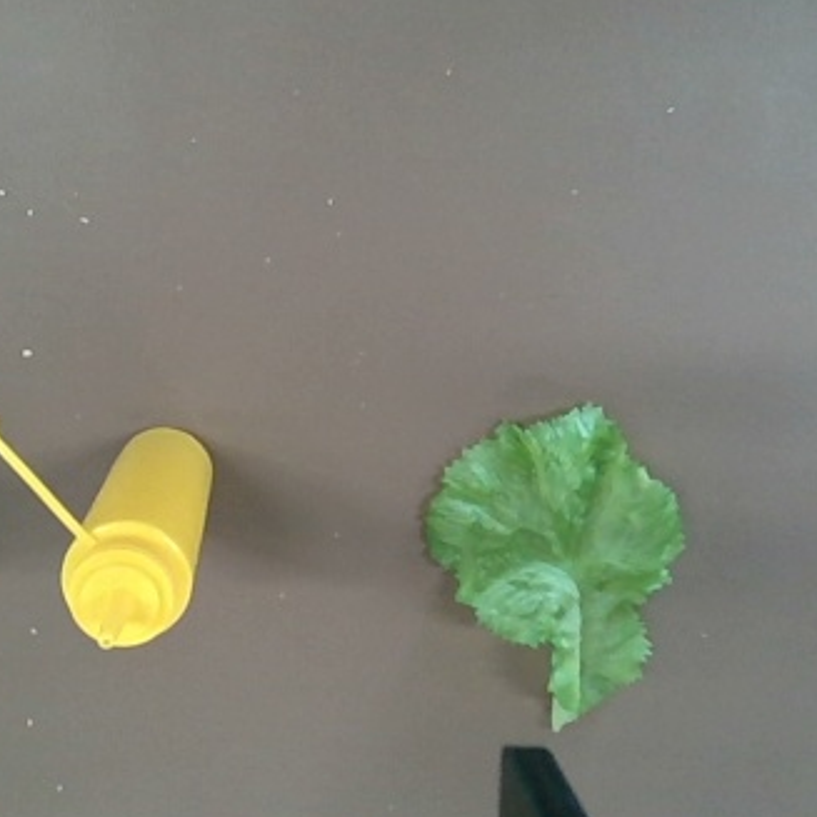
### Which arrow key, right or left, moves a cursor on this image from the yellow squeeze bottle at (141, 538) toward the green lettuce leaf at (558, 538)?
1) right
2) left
1

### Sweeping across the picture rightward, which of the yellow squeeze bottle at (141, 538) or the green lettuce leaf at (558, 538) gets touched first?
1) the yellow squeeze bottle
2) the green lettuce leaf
1

